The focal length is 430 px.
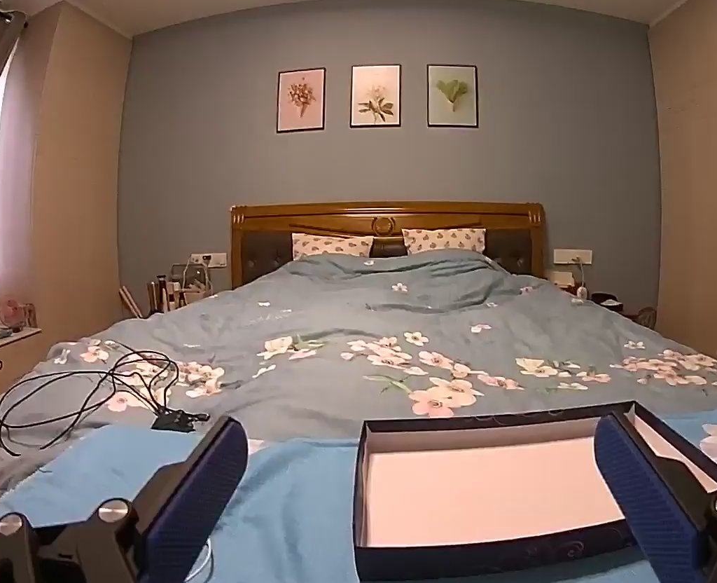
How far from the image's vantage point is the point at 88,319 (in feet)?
7.861

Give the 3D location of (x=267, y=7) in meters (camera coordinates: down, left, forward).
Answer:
(-1.852, 0.669, 2.357)

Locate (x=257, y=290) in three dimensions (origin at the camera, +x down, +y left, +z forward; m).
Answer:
(-0.005, 0.429, 1.793)

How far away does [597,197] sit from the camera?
2.292m

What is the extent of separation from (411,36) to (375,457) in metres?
2.572

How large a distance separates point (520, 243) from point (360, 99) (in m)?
1.256

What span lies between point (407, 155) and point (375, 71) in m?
0.570

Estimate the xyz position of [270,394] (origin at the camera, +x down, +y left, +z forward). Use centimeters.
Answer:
(16.6, 14.6, 68.0)

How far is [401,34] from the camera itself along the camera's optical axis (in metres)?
2.296

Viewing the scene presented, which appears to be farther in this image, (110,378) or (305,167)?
(305,167)

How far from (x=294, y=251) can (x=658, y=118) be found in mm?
2459

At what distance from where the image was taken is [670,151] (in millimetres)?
2058

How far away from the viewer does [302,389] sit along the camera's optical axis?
68.7 centimetres

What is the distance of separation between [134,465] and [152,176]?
2.683m

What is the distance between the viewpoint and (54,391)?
72.6 centimetres

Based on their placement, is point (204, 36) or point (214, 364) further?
point (204, 36)

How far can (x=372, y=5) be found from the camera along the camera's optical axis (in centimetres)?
228.8

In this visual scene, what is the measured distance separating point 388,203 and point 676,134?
1.853 metres

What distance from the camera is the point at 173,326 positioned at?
1.251 m

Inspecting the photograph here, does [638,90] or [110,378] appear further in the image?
[638,90]

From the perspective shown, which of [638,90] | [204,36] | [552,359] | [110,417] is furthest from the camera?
[204,36]

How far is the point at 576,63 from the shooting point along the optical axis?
7.169ft

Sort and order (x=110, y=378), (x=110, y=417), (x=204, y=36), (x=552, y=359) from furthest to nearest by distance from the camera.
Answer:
(x=204, y=36), (x=552, y=359), (x=110, y=378), (x=110, y=417)
